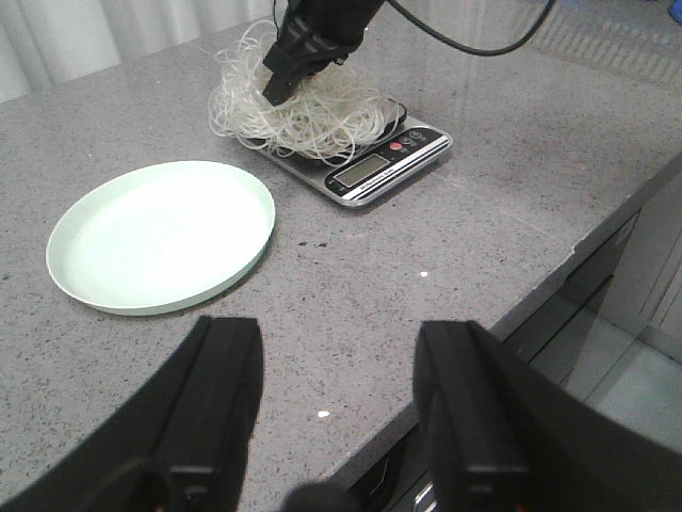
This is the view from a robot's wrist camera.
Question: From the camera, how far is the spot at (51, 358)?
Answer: Estimated at 36.6 cm.

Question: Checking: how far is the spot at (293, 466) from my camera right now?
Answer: 30.2 cm.

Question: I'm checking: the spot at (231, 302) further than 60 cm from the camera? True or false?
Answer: False

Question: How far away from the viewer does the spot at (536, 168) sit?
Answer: Somewhere near 50.7 cm.

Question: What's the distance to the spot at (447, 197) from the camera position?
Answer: I'd estimate 47.9 cm.

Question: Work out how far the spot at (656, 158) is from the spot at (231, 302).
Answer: Roughly 42.3 cm in a straight line.

